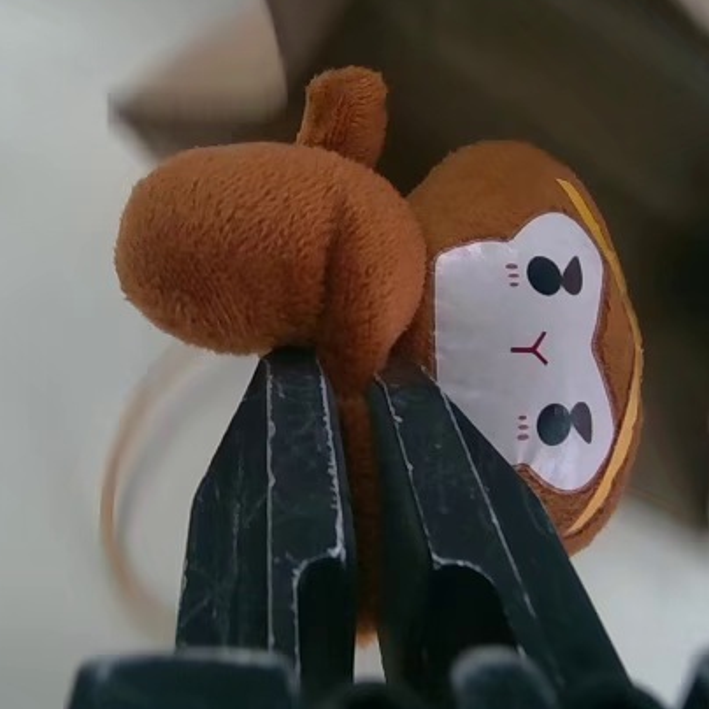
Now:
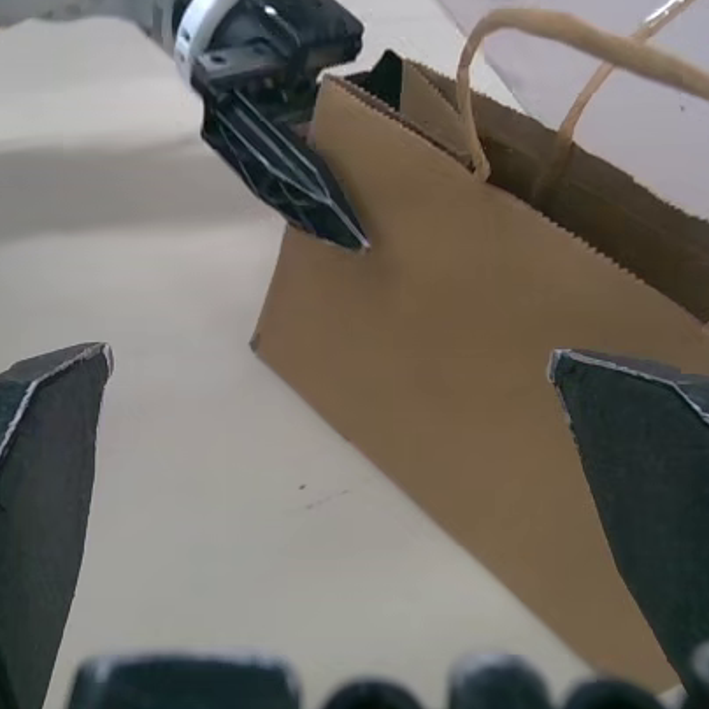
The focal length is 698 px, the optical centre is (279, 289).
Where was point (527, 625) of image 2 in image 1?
hidden
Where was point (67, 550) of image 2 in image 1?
on the gripper
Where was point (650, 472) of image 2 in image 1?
on the gripper
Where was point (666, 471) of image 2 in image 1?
on the gripper
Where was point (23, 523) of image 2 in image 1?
on the gripper
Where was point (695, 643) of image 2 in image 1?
on the gripper
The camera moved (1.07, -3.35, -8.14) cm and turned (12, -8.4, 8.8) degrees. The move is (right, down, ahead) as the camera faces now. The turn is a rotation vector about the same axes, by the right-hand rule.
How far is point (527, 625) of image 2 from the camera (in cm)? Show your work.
Same point in image 1: hidden, so can't triangulate
Depth by eye ≈ 26.3 cm
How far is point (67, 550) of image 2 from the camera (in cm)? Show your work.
Same point in image 1: it moves with the camera, so can't triangulate
Depth by eye ≈ 8.0 cm
